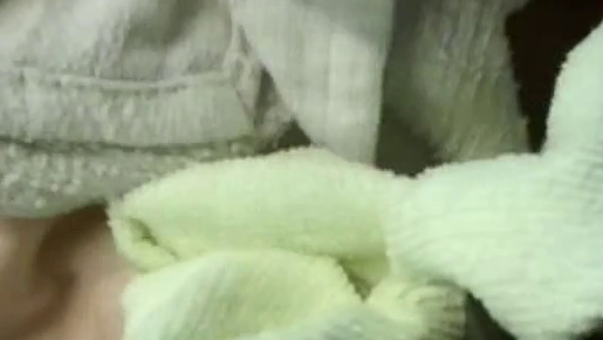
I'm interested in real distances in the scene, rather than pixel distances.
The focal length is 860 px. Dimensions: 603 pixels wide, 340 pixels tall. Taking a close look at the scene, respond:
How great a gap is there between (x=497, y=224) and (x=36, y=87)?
3.84 inches

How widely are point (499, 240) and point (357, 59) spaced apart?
6.3 cm

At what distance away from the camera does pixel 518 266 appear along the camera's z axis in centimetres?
13.6

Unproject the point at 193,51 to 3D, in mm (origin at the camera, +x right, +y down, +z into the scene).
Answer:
(-23, -26, 194)

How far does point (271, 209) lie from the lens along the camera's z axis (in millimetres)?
167

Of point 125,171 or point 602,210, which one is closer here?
point 602,210

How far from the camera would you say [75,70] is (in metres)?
0.182

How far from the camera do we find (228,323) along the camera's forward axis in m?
0.156

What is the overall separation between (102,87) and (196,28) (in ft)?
0.085

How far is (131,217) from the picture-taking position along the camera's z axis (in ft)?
0.623

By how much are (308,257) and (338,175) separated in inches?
0.67

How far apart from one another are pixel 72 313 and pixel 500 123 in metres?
0.113

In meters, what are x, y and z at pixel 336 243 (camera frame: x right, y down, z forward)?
(0.007, 0.014, 0.164)

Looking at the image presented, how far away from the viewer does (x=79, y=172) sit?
0.188m

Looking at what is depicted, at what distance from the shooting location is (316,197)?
0.538 ft

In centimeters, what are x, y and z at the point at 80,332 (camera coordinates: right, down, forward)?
(-5.4, 4.0, 21.2)

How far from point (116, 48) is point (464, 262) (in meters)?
0.088

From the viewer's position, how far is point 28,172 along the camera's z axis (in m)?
0.185

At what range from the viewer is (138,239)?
19.0 cm
